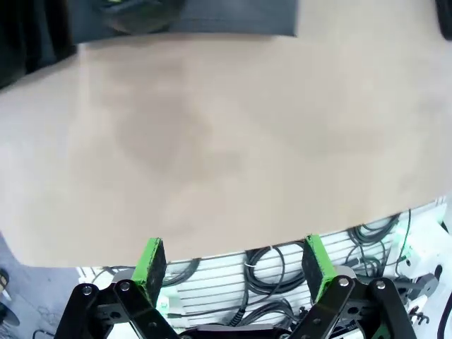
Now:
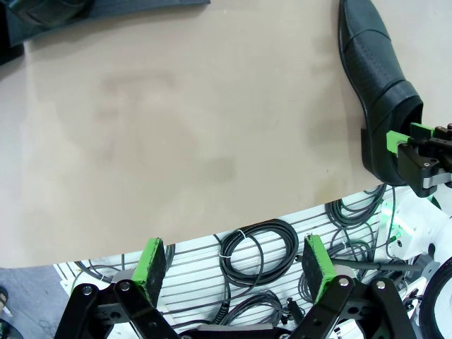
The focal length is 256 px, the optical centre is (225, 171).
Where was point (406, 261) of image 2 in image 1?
[411, 280]
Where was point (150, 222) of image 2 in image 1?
[197, 234]
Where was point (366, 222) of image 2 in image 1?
[381, 241]
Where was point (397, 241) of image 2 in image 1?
[406, 261]
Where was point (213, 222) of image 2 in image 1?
[256, 236]
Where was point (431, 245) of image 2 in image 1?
[439, 267]
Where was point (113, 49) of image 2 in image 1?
[181, 61]
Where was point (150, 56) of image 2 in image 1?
[218, 74]
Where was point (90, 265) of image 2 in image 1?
[114, 265]
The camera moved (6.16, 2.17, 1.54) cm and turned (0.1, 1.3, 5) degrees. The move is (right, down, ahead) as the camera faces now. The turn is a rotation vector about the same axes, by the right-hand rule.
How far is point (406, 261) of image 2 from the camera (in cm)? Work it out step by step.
In image 1: (411, 280)
Lens distortion: too large to triangulate
Estimated depth: about 68.5 cm
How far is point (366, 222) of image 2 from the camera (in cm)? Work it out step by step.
In image 1: (381, 241)
Lens distortion: too large to triangulate
Estimated depth: about 58.6 cm
